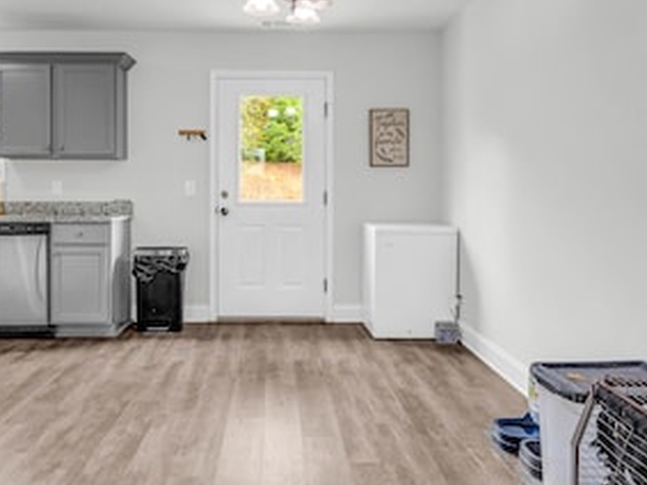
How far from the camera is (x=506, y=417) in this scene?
130 inches

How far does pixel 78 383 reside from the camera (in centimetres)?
373

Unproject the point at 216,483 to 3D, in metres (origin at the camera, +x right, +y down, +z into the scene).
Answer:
(-0.41, 0.89, 2.51)

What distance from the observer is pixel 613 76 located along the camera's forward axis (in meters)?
2.74

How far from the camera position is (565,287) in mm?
3247

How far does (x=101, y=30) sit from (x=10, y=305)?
232 cm

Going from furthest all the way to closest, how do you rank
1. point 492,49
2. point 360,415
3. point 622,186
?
point 492,49 → point 360,415 → point 622,186

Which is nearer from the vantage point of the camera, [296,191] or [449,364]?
[449,364]

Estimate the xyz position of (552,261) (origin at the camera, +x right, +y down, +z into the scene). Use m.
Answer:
(1.14, 0.09, 3.40)

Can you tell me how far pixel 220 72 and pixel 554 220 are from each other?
3.10 metres

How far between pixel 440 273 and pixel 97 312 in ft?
8.29

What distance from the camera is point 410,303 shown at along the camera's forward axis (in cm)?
489

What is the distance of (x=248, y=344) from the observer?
474cm

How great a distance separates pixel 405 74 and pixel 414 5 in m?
0.89

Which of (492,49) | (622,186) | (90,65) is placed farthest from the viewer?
(90,65)

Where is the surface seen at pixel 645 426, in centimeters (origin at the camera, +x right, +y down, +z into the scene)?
(79, 44, 171)

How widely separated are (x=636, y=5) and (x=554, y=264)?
131 cm

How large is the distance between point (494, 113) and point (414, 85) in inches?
58.0

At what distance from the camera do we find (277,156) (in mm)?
5461

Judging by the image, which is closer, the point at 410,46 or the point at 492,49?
the point at 492,49

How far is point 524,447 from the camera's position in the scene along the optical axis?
2.61m

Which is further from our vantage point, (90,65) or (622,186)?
(90,65)

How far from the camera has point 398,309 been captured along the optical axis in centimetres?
489
